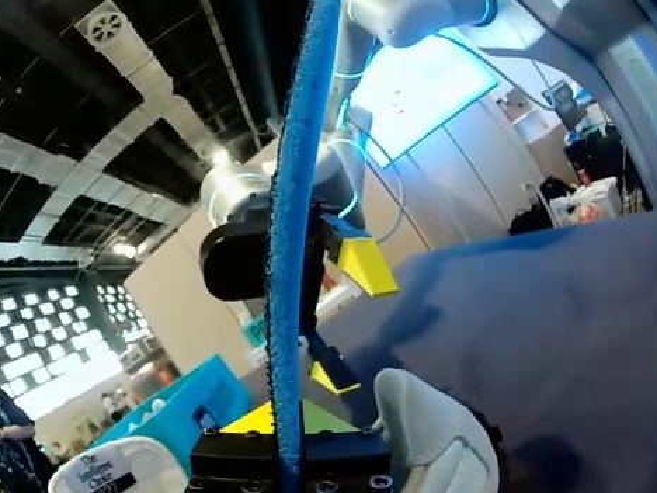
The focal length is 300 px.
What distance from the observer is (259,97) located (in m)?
5.762

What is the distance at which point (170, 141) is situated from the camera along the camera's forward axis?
18.095 feet

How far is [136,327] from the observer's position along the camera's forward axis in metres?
6.147

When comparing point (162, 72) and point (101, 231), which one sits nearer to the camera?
point (162, 72)

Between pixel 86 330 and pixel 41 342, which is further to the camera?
pixel 86 330

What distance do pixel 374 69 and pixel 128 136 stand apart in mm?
5020

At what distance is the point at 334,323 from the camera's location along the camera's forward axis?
847mm

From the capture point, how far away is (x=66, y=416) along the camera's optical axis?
13.292ft

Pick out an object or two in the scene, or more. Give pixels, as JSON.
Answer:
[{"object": "insole", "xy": [294, 225]}]

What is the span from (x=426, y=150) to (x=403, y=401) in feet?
8.034

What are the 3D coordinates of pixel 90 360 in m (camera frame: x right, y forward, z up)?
(-6.113, 5.422, -2.763)

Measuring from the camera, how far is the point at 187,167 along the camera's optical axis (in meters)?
6.443

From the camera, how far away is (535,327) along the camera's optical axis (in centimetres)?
24.3

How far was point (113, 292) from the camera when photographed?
20.635 feet

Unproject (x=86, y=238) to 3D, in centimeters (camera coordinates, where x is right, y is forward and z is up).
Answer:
(-610.5, 575.1, 45.7)

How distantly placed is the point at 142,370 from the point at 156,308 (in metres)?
1.799

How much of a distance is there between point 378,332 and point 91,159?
6159 mm

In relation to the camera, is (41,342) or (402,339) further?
(41,342)
